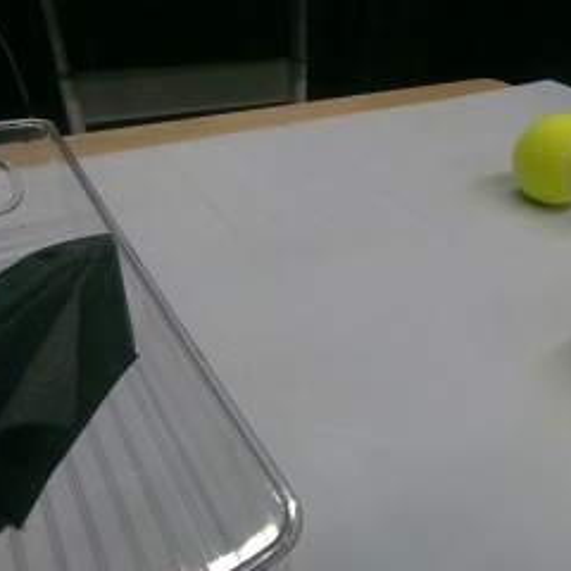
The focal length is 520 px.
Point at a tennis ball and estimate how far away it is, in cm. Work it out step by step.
Location: (560, 151)
Edge pixels: (559, 113), (559, 203)
Size in the image = 203 - 113 = 90 px
Actual size: about 6.4 cm
Depth = focal length * actual size / size in the image = 520 * 6.4 / 90 = 37.0 cm
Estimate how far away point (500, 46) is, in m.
1.178
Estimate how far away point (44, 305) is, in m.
0.066
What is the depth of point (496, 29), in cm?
119.3
